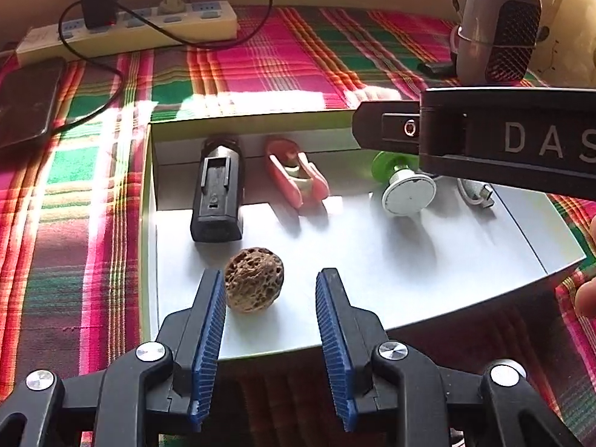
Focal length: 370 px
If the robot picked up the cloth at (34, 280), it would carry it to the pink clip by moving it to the right in the frame.
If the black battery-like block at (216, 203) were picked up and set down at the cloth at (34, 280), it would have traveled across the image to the left.
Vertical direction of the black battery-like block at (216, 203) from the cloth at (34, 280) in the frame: up
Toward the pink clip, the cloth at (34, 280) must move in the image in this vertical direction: up.
